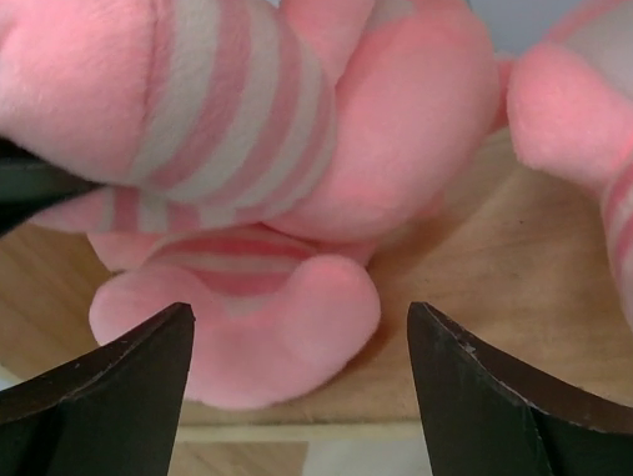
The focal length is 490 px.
Q: Is the point at (543,281) located more distant from the camera compared to the pink striped plush toy at (251,166)? (Y/N)
A: Y
Q: If I'm looking through this camera, how far away is the point at (336,131), in mm? Tell me briefly.
A: Around 143 millimeters.
Q: The point at (453,336) is how far from the camera, in mm? Tell me briefly.
A: About 111 millimeters from the camera.
Q: Please report the distance between the lens and the point at (628,44). Report lengths in mm. Tell me briefly.
A: Roughly 141 millimeters from the viewpoint.
Q: The point at (28,119) and the point at (317,444): which is further from the camera? Tell me briefly.
A: The point at (317,444).
